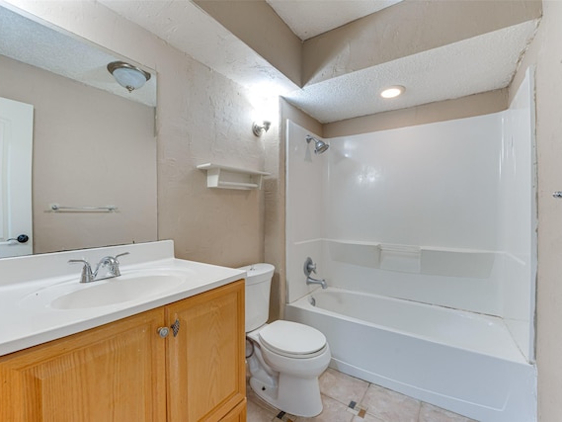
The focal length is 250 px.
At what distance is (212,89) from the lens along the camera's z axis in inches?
64.8

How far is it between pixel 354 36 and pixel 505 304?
211cm

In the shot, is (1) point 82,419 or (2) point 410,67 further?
(2) point 410,67

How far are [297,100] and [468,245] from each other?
182cm

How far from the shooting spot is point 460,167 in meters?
2.10

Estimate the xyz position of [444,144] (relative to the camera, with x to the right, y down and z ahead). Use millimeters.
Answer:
(1367, -555, 2154)

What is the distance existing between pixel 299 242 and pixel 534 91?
173cm

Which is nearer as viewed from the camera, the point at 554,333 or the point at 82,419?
the point at 82,419

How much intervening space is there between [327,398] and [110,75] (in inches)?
86.7

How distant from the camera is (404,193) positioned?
2.31m

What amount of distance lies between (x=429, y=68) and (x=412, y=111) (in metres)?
0.67

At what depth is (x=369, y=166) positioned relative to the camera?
8.07 ft

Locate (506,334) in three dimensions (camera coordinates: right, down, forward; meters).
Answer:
(1.48, 0.81, 1.71)

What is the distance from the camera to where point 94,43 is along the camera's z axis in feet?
3.64

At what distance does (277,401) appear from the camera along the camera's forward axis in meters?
1.54

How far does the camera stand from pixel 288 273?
6.82 ft

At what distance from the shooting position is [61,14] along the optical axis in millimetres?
1018

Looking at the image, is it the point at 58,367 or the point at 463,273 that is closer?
the point at 58,367

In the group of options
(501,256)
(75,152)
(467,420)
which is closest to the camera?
(75,152)

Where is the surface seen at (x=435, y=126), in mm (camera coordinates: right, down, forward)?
(1306, -724, 2187)

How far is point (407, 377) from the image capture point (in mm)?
1652

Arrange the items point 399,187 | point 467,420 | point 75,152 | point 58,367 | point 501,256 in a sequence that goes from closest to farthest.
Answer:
point 58,367, point 75,152, point 467,420, point 501,256, point 399,187

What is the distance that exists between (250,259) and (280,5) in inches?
67.0
